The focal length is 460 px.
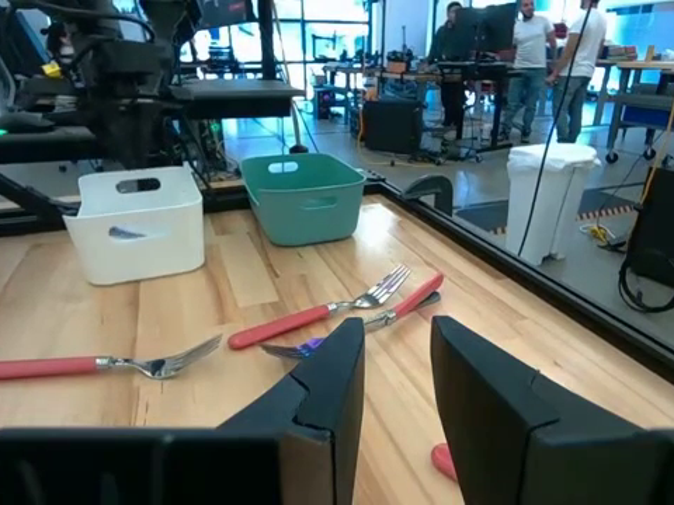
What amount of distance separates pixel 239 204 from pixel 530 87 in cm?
452.6

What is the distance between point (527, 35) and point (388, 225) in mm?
4423

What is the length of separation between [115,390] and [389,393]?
206 mm

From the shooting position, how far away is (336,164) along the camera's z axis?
0.704 m

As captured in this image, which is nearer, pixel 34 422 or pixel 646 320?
pixel 34 422

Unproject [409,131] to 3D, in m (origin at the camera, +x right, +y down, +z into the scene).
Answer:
(0.752, -1.254, 4.671)

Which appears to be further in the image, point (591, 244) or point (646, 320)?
point (591, 244)

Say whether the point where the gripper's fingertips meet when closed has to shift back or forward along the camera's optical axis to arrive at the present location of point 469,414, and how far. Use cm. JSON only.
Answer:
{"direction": "back", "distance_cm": 3.1}

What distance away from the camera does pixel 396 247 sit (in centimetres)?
59.0

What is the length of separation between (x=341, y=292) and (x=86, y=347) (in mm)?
240

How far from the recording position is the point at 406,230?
25.48 inches

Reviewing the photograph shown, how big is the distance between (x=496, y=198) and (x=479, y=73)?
151.0cm

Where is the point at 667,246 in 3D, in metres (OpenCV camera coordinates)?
(1.575, -0.030, 2.071)

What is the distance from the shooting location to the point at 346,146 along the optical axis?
194.62 inches

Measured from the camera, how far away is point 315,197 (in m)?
0.562

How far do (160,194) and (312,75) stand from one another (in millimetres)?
4683

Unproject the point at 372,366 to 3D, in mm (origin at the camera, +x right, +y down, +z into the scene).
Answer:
(30, 93, 369)

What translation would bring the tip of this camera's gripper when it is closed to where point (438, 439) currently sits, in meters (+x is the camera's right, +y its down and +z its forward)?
(0.052, 0.105, 0.189)

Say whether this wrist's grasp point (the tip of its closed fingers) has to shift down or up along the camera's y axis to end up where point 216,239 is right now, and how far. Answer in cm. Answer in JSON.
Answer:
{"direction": "up", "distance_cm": 3.7}

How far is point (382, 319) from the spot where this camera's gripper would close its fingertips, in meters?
0.320

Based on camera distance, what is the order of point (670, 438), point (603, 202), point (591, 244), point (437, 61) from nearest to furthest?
1. point (670, 438)
2. point (591, 244)
3. point (603, 202)
4. point (437, 61)

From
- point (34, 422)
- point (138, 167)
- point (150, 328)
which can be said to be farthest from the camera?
point (138, 167)

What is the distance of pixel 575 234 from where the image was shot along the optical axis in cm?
280.7

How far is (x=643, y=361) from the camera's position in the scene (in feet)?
1.186

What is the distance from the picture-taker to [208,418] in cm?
32.0

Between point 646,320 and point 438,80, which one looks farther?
point 438,80

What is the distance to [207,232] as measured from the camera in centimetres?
65.0
